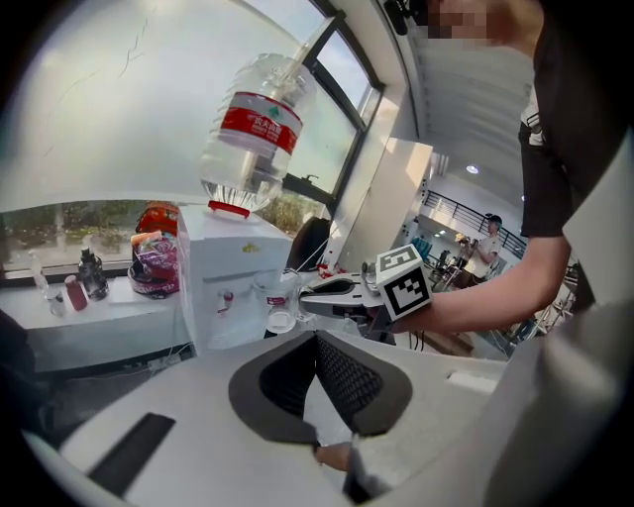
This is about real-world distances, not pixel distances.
How far is pixel (311, 300) away from pixel (288, 186)? Answer in a sentence.
The straight-line distance between pixel (311, 300) and pixel (288, 186) is 1.060 m.

Is it the case that pixel (365, 147) lies farther from the camera than pixel (288, 186)?
Yes

What is the depth value of pixel (332, 193)? Answer in a sentence.
The range from the camera to pixel (332, 193) is 1.519 m.

